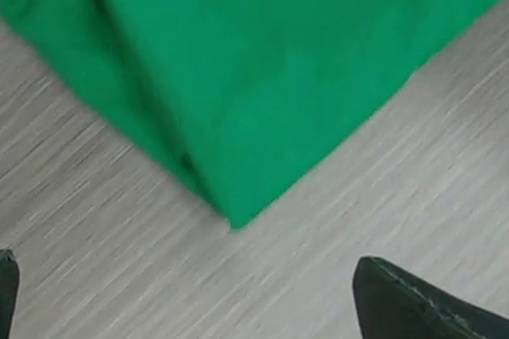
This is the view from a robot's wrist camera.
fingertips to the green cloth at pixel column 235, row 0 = 151 mm
